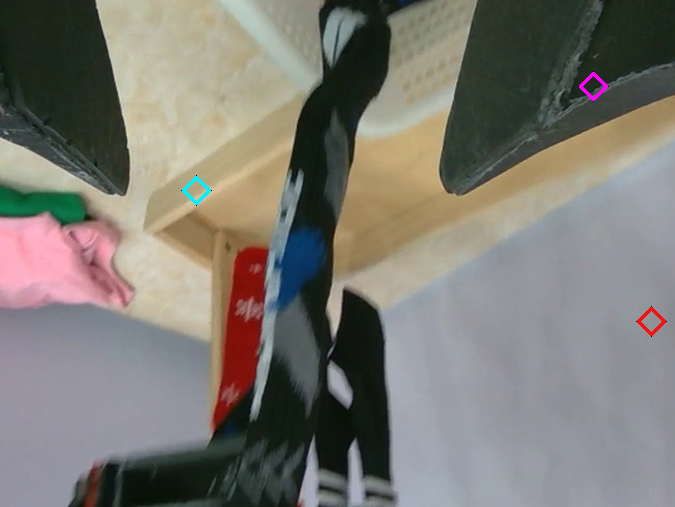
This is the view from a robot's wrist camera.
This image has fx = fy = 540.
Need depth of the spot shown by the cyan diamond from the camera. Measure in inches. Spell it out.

Twenty-three inches.

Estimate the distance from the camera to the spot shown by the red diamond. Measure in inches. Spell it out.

Twenty-five inches.

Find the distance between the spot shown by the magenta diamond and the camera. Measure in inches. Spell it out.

Three inches.

